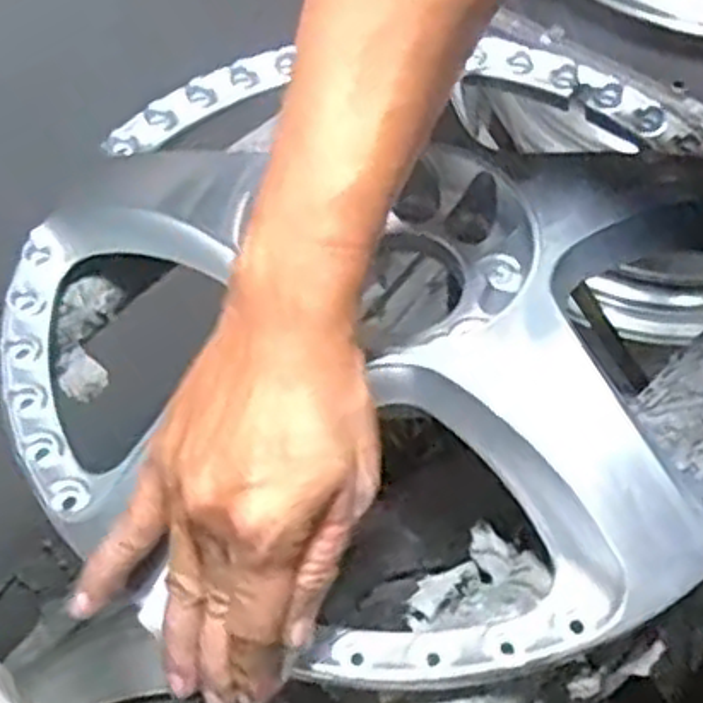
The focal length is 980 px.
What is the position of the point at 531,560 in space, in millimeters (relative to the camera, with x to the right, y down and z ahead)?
(85, 98, 462)

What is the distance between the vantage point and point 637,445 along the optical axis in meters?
0.458

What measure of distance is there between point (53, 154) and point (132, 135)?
9.25 inches

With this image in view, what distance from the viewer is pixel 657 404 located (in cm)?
50.6

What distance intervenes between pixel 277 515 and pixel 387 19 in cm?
19.0

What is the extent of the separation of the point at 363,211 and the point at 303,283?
0.036m

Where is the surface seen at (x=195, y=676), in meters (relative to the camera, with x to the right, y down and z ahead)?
(-0.064, 0.133, 0.411)

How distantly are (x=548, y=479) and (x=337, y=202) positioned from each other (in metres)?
0.158

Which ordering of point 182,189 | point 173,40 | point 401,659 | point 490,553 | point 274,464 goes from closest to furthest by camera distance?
point 274,464, point 401,659, point 490,553, point 182,189, point 173,40

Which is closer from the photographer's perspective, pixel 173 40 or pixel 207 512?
pixel 207 512

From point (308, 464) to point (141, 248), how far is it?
0.212m

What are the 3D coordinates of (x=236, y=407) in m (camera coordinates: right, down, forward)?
(-0.043, 0.021, 0.371)

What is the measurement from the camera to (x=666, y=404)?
50.4cm

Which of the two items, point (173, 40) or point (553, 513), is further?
point (173, 40)

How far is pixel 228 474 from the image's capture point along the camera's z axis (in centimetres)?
36.6

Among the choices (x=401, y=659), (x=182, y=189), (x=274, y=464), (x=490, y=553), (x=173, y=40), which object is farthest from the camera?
(x=173, y=40)

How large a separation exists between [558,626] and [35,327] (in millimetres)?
305

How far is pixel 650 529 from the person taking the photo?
0.437 metres

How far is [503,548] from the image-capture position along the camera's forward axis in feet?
1.571

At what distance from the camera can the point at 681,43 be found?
832 mm

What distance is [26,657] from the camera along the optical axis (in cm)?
110.1

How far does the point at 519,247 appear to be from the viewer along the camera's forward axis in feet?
1.718

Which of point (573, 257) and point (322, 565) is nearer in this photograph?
point (322, 565)
